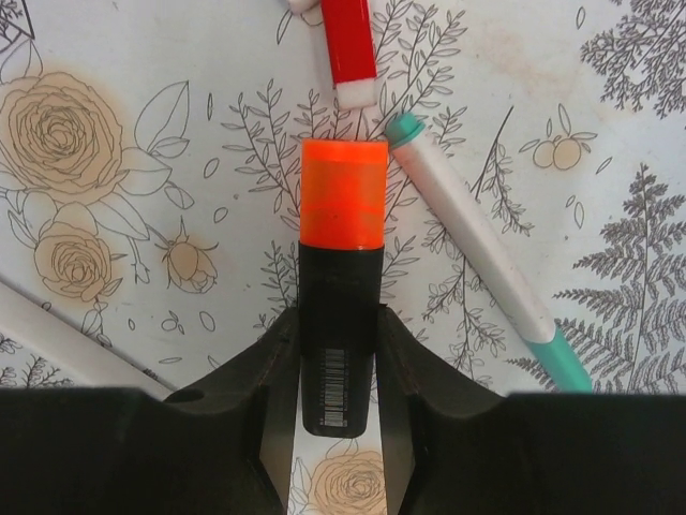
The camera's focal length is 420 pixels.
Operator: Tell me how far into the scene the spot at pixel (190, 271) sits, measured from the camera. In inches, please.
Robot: 5.8 in
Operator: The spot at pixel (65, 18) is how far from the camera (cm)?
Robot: 12.2 cm
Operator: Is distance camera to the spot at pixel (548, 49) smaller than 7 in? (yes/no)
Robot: Yes
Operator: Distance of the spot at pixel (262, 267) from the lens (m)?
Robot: 0.147 m
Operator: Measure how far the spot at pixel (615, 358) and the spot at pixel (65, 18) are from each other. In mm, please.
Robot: 222 mm
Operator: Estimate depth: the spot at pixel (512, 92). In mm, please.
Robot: 134 mm
